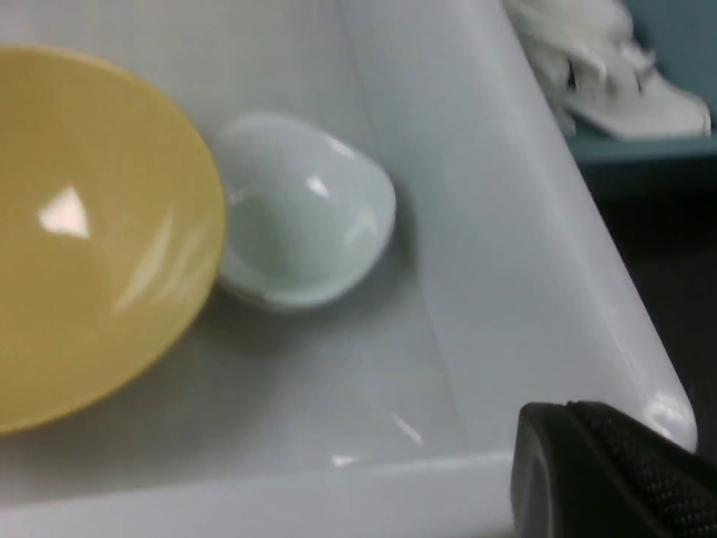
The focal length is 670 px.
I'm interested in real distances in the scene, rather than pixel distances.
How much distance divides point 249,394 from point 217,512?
18.8 centimetres

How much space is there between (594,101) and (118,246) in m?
0.381

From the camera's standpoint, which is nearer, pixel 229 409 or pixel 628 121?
pixel 229 409

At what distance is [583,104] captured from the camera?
21.49 inches

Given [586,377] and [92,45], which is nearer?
[586,377]

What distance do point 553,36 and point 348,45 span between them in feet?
0.528

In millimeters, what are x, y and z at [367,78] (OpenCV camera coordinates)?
(7, -142, 507)

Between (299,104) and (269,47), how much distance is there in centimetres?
6.3

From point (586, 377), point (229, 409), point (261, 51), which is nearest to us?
point (586, 377)

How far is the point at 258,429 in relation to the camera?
1.247 feet

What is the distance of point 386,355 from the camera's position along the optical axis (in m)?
0.415

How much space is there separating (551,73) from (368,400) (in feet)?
1.014

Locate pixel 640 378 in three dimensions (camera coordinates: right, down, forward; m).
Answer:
(0.101, 0.039, 0.249)

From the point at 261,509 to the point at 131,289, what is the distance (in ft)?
0.700

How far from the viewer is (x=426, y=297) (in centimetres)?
43.3

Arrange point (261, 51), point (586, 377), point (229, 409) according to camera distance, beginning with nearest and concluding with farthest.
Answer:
1. point (586, 377)
2. point (229, 409)
3. point (261, 51)

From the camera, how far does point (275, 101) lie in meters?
0.506

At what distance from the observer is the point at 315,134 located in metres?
0.478

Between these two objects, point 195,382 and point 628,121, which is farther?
point 628,121

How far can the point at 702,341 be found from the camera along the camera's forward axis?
418 millimetres

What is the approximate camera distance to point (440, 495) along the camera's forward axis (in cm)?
21.9

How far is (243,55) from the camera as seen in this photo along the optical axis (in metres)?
0.524

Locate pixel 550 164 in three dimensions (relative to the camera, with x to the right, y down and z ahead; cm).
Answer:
(8.3, -4.6, 30.1)
